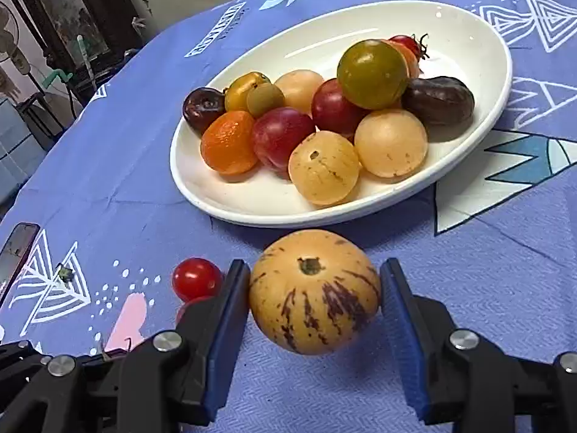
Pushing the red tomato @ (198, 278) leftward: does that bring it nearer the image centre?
no
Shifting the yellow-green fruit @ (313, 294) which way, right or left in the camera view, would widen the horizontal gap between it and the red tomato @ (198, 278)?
right
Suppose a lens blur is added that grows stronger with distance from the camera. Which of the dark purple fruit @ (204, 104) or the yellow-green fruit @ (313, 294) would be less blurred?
the yellow-green fruit
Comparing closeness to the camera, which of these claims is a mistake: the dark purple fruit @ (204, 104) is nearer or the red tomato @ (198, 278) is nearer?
the dark purple fruit is nearer
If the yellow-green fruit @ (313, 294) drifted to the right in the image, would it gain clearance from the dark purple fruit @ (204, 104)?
yes
